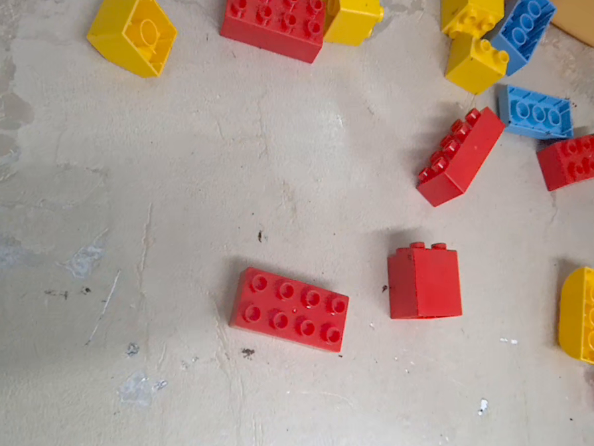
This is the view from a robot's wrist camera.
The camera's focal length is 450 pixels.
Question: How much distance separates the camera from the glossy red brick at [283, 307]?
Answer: About 25.1 cm.

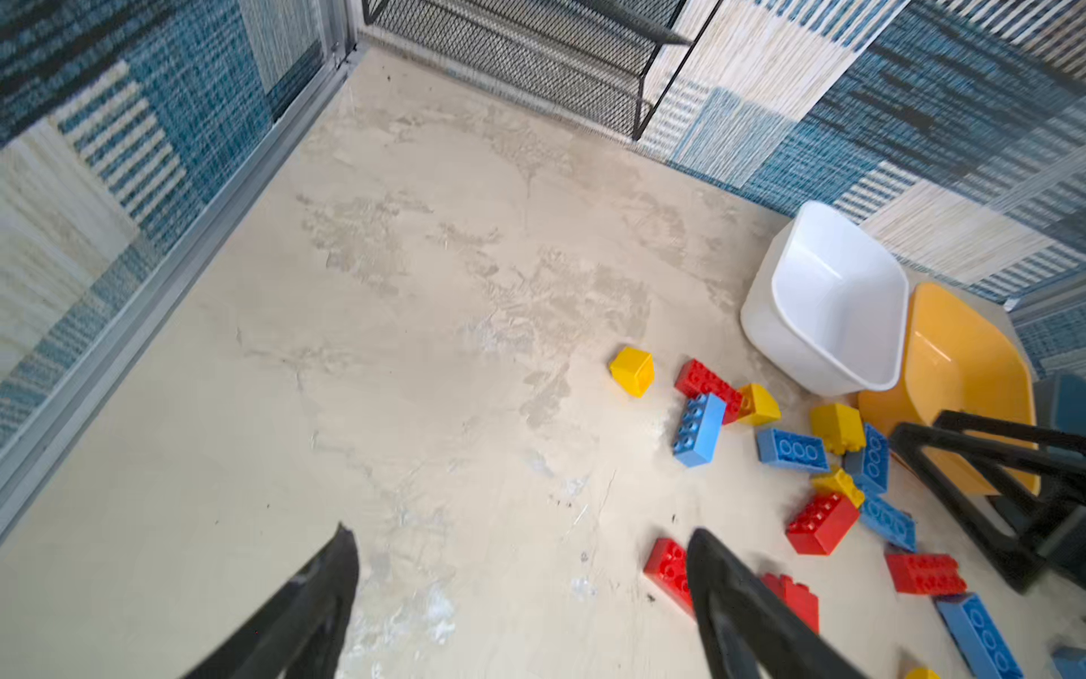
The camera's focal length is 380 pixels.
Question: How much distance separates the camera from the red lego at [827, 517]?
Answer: About 35.5 cm.

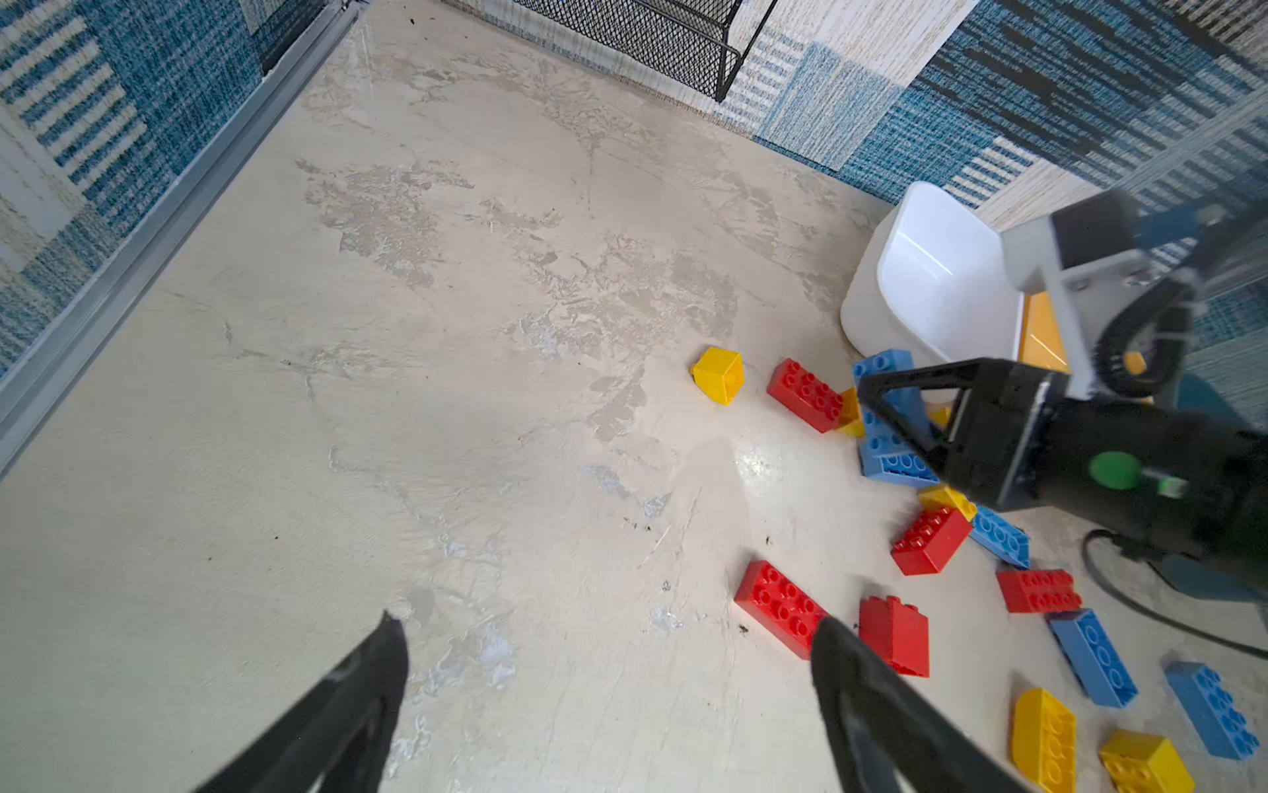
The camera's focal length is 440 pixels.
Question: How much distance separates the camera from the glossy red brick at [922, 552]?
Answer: About 35.3 cm.

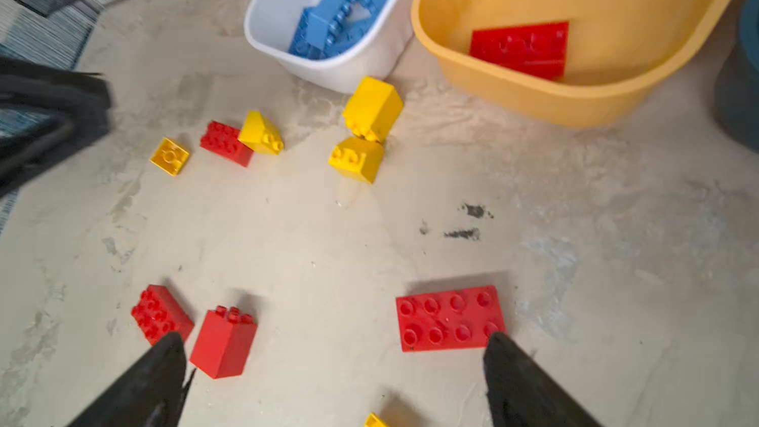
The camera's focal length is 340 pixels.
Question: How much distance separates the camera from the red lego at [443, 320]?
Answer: About 21.4 cm.

